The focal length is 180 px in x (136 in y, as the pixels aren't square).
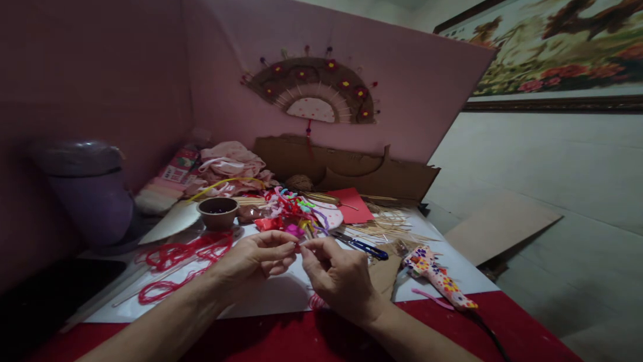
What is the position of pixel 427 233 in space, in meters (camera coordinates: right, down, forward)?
(0.282, 0.186, 0.510)

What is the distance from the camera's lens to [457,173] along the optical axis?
1.460 meters

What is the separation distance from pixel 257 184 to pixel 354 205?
0.284 meters

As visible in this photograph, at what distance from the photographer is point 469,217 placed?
1.388m

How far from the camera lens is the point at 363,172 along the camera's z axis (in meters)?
0.618

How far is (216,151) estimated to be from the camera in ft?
1.515

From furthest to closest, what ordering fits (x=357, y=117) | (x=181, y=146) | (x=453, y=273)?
(x=357, y=117) → (x=181, y=146) → (x=453, y=273)

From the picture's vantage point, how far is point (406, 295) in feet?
1.006

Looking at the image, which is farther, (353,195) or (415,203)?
(415,203)

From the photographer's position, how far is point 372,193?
2.126 feet

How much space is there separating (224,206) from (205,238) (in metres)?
0.088

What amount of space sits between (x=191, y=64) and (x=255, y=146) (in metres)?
0.291

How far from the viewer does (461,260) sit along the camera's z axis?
0.419 m

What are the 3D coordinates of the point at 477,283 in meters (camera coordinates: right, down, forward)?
(0.292, 0.256, 0.363)

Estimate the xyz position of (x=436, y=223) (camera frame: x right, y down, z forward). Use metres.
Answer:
(0.987, 0.481, 1.642)

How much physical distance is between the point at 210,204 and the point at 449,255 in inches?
21.28

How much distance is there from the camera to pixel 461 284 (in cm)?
35.4

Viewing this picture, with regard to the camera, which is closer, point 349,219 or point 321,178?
point 349,219

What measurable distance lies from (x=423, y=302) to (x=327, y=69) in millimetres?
666

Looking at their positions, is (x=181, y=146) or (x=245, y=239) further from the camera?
(x=181, y=146)

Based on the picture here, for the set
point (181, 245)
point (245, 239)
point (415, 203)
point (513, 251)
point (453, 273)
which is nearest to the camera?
point (245, 239)

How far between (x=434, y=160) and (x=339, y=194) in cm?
142.0

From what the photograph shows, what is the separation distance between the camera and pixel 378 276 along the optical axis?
1.028 ft
